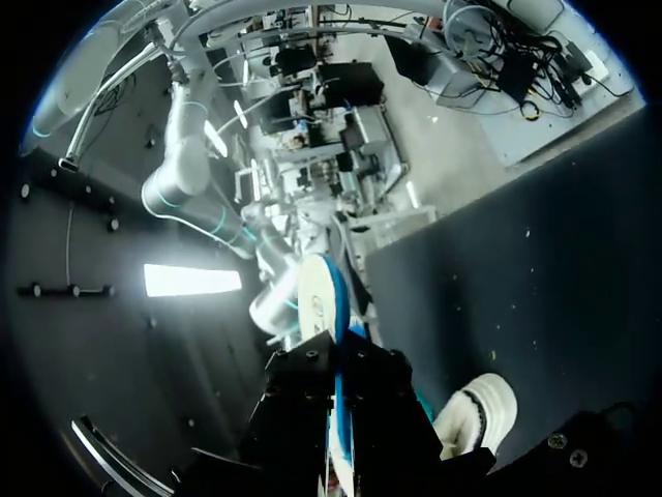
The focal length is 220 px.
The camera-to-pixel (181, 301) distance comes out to 234 cm.
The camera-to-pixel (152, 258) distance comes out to 193 cm.
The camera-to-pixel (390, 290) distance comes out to 53 cm.
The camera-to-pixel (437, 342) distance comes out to 31 cm.
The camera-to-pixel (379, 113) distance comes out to 167 cm.
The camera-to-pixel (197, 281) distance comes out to 201 cm.
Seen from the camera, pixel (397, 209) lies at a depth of 208 cm.
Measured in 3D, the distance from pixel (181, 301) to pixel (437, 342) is 307 cm.
